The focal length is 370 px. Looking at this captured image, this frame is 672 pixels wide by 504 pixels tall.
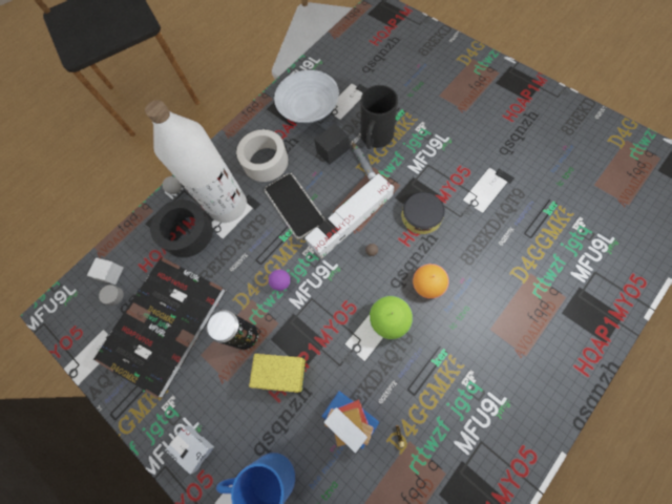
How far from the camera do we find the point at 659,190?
0.78 metres

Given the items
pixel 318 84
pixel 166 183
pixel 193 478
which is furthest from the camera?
pixel 318 84

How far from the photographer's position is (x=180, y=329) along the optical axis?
0.73 m

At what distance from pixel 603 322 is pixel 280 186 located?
2.287 feet

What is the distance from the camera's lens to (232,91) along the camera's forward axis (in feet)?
6.74

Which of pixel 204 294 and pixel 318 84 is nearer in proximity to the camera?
pixel 204 294

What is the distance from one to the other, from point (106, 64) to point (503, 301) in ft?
8.26

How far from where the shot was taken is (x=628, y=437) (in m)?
1.37

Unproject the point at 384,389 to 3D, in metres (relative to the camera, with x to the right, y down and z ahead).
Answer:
(0.090, 0.252, 0.689)

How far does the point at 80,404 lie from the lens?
1.12 m

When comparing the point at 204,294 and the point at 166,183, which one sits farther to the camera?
the point at 166,183

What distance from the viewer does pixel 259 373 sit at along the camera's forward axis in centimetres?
67.4

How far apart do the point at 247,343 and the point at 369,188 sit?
394mm

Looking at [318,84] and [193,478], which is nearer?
[193,478]

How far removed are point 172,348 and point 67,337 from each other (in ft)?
0.77

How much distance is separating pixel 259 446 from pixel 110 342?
35.6cm

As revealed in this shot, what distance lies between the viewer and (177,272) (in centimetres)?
77.6

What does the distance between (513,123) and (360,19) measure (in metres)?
0.50

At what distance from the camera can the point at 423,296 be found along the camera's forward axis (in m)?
0.71

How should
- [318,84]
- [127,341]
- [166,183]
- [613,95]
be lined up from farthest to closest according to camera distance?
[613,95] > [318,84] > [166,183] > [127,341]

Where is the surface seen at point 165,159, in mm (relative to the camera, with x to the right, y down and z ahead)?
(-276, -150, 607)

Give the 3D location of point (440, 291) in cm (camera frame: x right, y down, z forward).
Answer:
(19.4, 7.3, 69.5)

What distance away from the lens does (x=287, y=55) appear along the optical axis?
4.941ft
